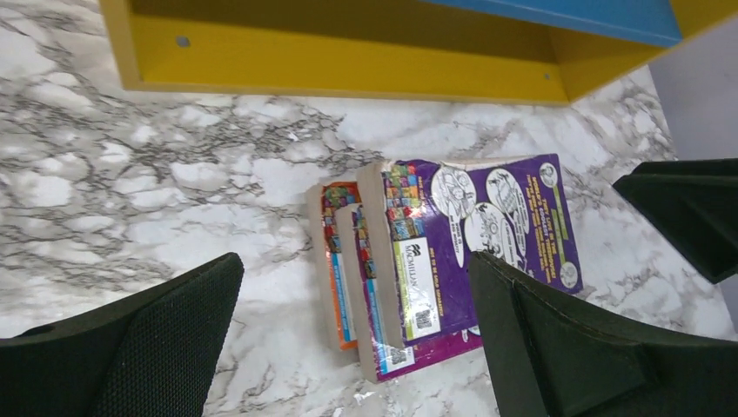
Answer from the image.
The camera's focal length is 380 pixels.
Operator question: is the blue board at column 639, row 21 on the right of the gripper? Yes
How far off are the gripper fingertips from the purple book at column 465, row 208? 0.165 m in a straight line.
